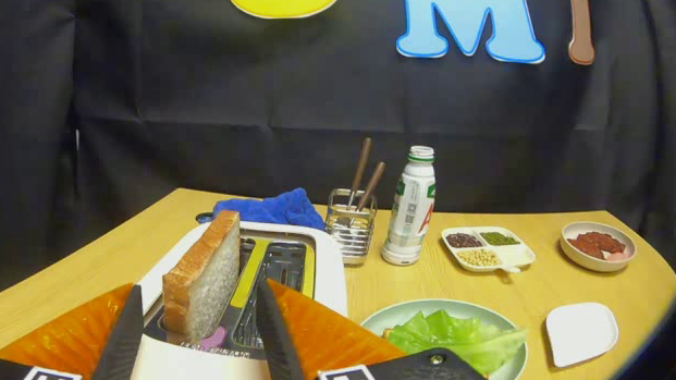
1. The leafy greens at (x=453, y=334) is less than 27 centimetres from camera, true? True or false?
false
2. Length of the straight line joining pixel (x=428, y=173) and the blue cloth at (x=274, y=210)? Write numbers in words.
twenty-five centimetres
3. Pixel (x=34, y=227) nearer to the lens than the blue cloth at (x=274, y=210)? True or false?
false
